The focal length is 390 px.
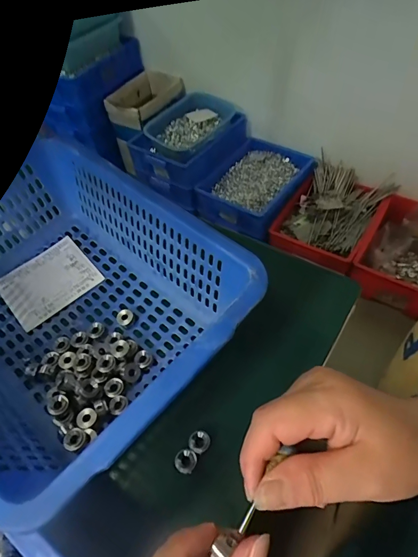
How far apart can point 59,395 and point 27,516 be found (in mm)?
143

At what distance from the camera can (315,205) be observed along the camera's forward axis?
5.311 feet

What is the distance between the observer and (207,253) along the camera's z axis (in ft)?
1.219

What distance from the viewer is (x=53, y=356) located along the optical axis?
0.424 m

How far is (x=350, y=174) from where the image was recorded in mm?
1698

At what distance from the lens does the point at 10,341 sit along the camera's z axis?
44.5cm

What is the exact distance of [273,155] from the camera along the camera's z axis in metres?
1.852

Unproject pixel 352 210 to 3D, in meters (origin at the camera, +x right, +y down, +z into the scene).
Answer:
(0.576, -0.274, 1.555)

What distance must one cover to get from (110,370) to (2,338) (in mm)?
146

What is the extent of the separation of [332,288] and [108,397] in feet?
0.974

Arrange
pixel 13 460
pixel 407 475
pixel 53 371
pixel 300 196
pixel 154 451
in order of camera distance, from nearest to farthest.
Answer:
pixel 407 475, pixel 13 460, pixel 154 451, pixel 53 371, pixel 300 196

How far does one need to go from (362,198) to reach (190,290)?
1.374 m

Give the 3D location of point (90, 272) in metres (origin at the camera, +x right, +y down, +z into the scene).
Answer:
(-0.151, -0.007, 0.492)

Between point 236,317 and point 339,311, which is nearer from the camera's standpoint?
point 236,317

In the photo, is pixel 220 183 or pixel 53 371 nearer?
pixel 53 371

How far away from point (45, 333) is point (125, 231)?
153mm

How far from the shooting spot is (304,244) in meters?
1.438

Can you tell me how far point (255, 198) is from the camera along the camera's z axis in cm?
158.7

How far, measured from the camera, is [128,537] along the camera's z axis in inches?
13.49

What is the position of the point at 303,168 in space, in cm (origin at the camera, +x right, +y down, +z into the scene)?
(42.2, -49.3, 173.0)

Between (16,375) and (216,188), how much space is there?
138.0 centimetres

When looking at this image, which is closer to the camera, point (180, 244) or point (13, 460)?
point (13, 460)

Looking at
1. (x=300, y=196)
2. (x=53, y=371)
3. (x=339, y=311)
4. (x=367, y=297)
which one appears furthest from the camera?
(x=300, y=196)
